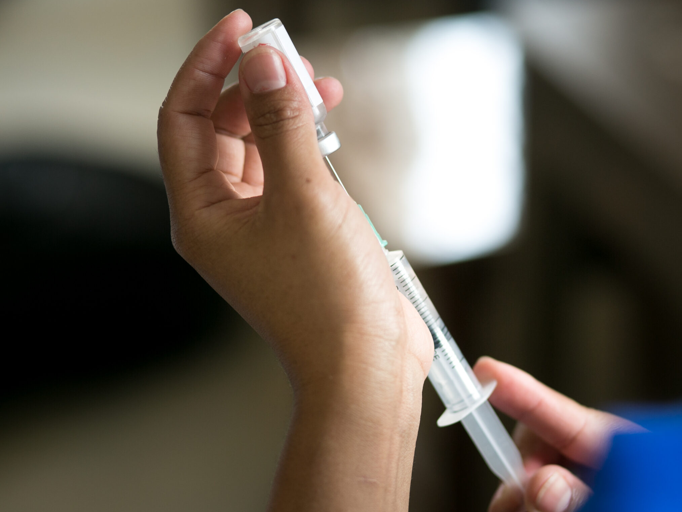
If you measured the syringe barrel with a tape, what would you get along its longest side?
~2.5 inches
